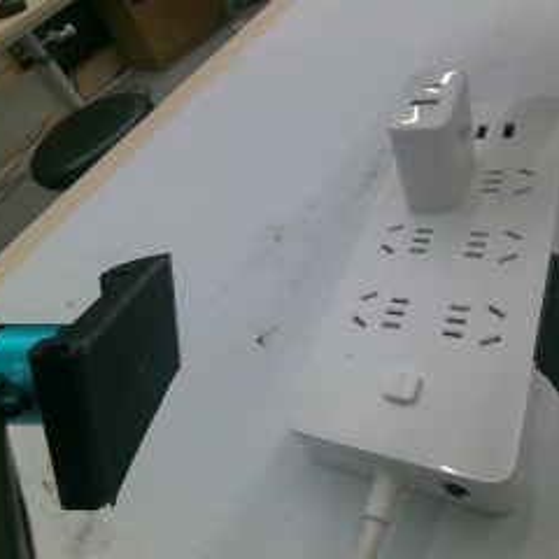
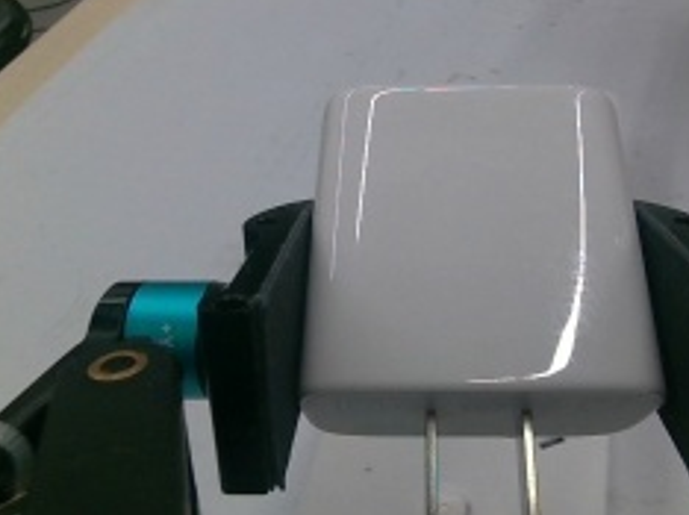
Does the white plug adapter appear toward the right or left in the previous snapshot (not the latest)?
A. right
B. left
A
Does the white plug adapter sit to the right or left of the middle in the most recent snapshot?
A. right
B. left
A
